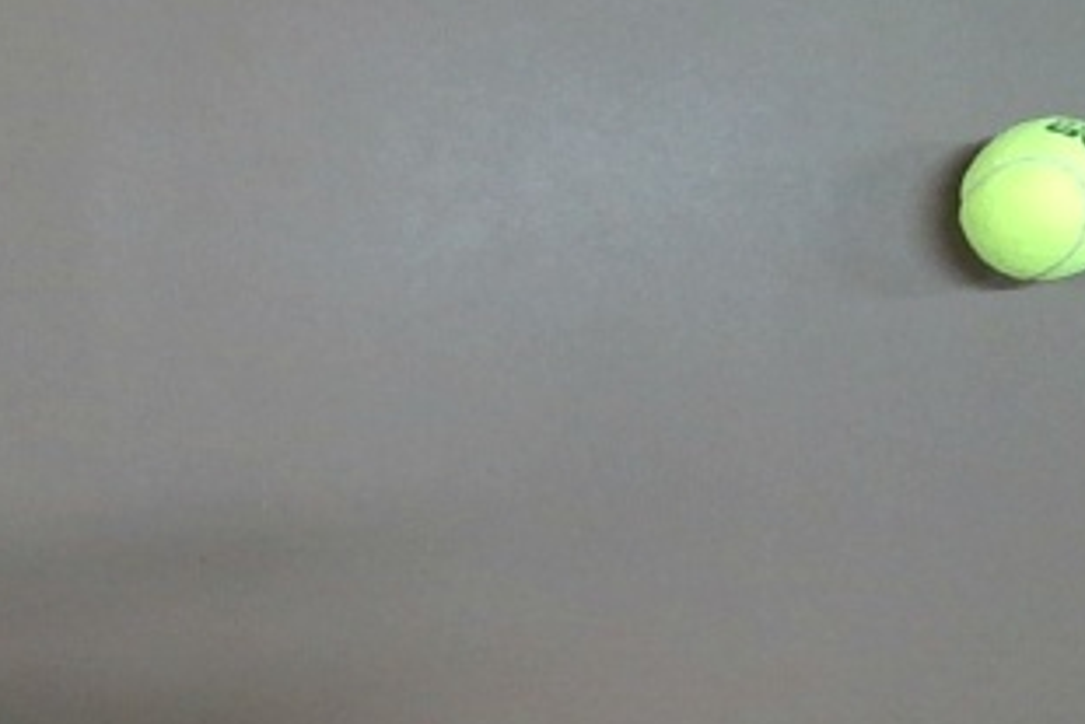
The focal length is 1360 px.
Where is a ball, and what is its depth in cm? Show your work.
Location: (1051, 194)
Edge pixels: (1048, 117), (1048, 278)
Size in pixels = 278 - 117 = 161 px
Real size ≈ 6.4 cm
Distance = focal length · real size / size in pixels = 1360 · 6.4 / 161 = 54.1 cm
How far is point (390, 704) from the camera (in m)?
0.641
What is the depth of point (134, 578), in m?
0.635
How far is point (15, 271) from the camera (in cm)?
61.3
